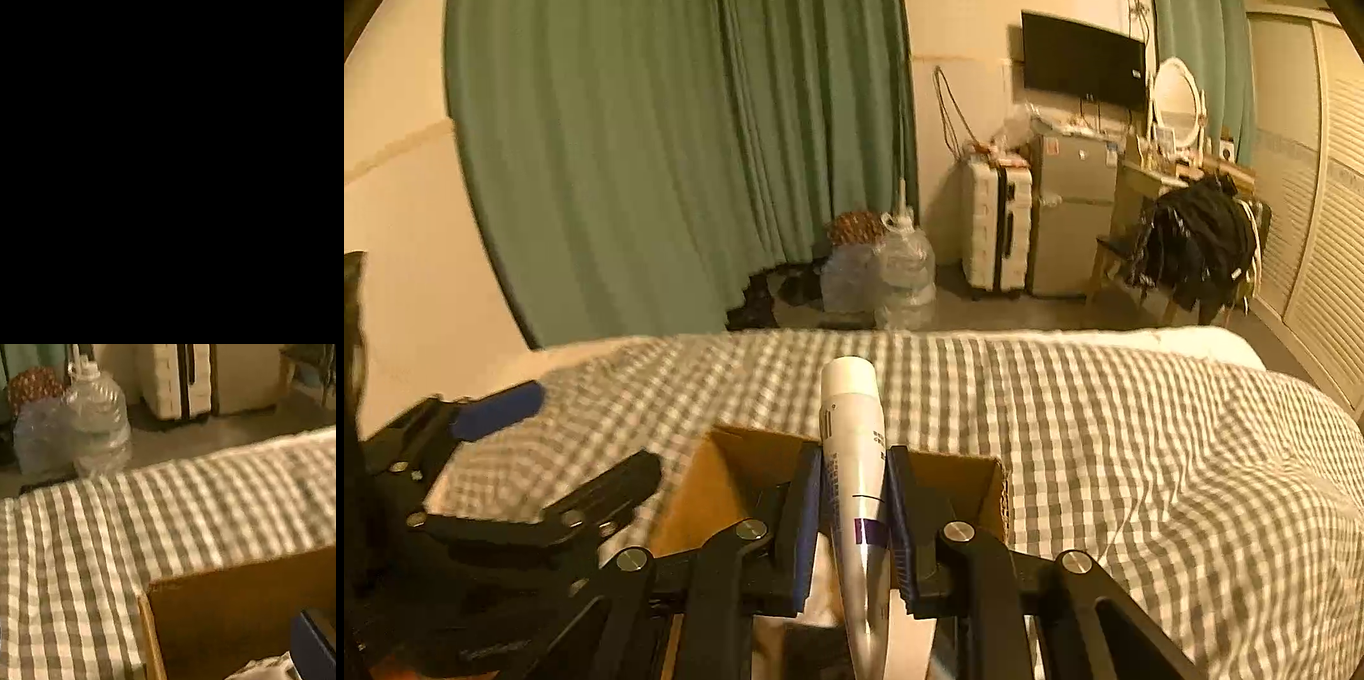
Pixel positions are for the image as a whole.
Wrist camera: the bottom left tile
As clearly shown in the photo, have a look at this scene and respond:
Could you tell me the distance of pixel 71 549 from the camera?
33.0 centimetres

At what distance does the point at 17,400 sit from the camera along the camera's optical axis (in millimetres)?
1834

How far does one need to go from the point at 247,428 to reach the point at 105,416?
2.424 ft

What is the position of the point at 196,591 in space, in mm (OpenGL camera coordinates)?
(16, -44, -210)

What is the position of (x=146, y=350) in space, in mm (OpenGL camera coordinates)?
(-97, 761, -1711)

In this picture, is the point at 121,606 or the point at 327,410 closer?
the point at 121,606

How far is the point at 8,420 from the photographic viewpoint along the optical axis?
79.39 inches

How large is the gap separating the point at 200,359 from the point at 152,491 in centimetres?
147.1

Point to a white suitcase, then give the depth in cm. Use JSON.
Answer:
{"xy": [175, 357], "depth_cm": 164.1}

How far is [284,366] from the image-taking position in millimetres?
1506

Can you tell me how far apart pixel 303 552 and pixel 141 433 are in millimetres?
1732

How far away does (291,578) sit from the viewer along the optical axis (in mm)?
222

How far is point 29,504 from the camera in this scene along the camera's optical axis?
376 millimetres

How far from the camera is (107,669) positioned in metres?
0.25

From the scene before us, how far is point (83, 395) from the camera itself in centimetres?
141.2

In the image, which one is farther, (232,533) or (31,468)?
(31,468)

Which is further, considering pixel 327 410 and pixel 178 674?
pixel 327 410

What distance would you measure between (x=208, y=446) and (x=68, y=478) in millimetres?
647
